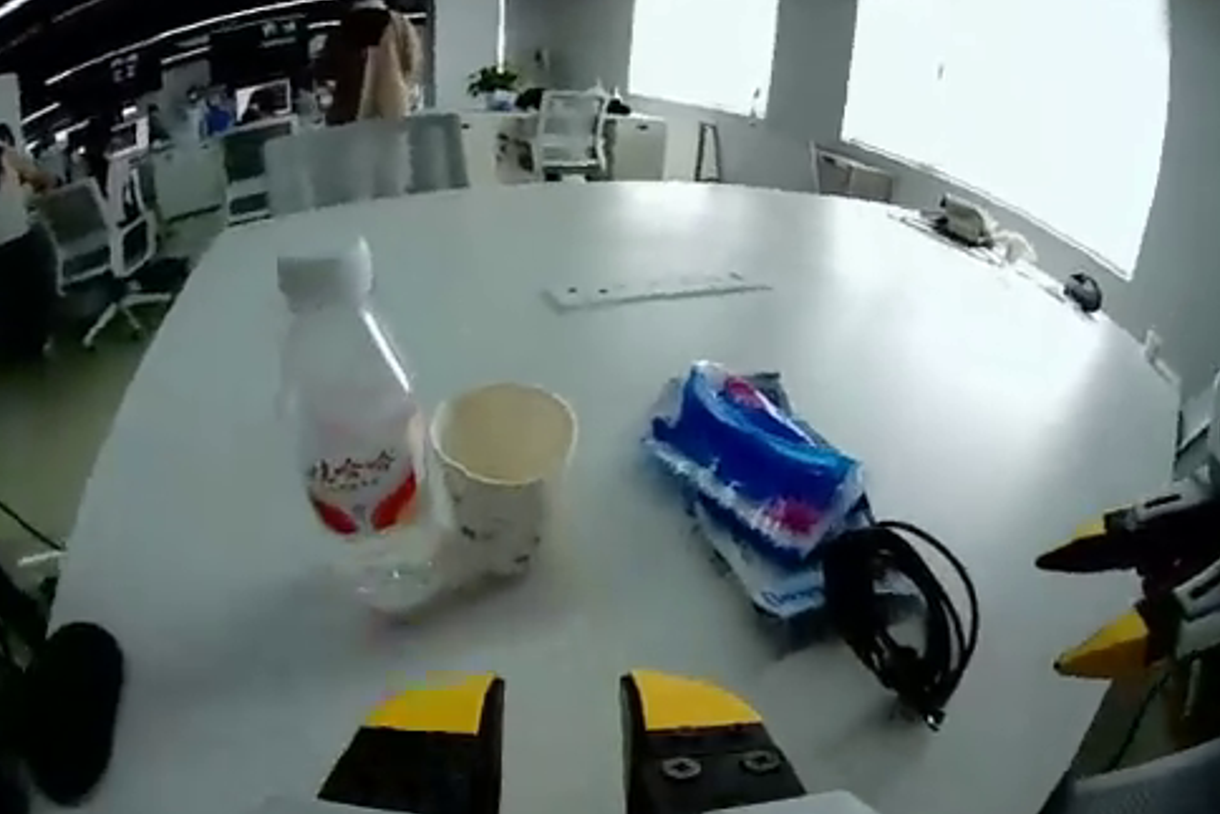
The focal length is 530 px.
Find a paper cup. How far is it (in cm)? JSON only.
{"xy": [500, 437], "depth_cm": 27.2}
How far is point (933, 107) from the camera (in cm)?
175.6
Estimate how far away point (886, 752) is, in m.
0.19
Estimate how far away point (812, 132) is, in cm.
245.5
